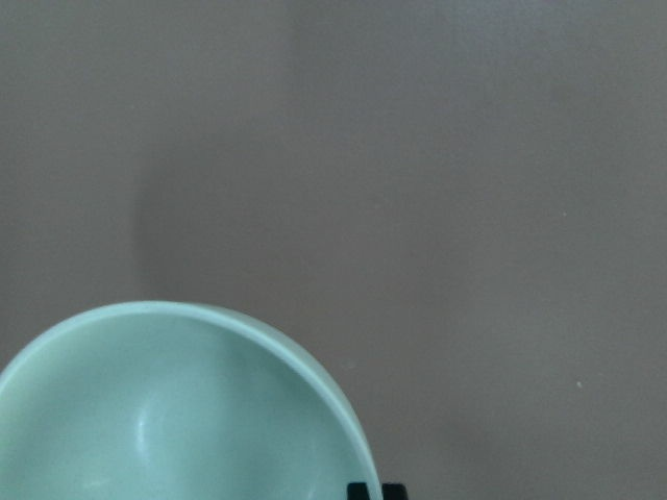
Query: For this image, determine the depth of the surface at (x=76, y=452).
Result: 7.6 in
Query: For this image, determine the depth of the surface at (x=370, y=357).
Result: 10.8 in
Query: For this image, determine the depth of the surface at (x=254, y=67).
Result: 10.9 in
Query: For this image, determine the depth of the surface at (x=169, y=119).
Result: 11.3 in
